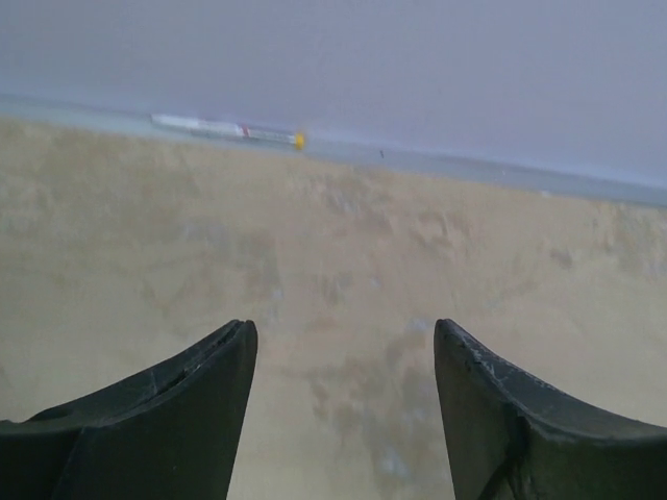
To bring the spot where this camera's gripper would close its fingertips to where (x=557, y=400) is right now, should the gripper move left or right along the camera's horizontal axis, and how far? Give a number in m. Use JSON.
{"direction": "right", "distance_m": 0.039}

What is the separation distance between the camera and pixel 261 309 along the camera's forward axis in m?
0.332

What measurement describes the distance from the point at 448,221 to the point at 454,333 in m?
0.280

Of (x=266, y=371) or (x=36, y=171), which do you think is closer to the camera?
(x=266, y=371)

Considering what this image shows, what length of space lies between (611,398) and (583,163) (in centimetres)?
23.1

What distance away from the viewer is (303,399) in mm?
313

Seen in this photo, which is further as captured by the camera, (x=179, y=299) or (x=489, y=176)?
(x=489, y=176)

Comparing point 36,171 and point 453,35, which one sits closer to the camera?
point 453,35

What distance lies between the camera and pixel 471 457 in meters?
0.093

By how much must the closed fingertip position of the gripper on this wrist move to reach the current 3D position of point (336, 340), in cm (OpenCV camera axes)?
(-0.1, 4.1, 18.5)

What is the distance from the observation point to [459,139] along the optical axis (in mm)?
414

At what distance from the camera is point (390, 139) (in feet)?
1.360

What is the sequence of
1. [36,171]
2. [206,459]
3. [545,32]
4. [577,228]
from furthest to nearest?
1. [577,228]
2. [36,171]
3. [545,32]
4. [206,459]

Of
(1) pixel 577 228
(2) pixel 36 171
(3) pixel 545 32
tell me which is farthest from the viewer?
(1) pixel 577 228

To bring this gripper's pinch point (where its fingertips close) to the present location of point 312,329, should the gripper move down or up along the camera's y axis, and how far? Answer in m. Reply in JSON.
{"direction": "down", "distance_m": 0.033}

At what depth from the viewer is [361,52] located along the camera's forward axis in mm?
327

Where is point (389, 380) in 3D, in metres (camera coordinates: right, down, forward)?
(0.042, 0.096, 0.328)

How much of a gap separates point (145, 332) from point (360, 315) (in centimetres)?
15.1

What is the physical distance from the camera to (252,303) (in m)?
0.333

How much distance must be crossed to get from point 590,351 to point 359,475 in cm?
22.3

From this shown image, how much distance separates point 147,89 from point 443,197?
26.1 centimetres

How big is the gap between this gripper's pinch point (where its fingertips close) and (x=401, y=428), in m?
0.202

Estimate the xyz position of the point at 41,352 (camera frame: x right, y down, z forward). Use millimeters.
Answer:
(-186, 65, 297)

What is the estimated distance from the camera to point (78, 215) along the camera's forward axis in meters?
0.336

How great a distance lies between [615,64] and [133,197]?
379 millimetres

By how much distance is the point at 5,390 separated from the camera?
28.6 centimetres

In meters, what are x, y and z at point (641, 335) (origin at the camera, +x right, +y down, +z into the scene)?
(0.279, 0.078, 0.382)
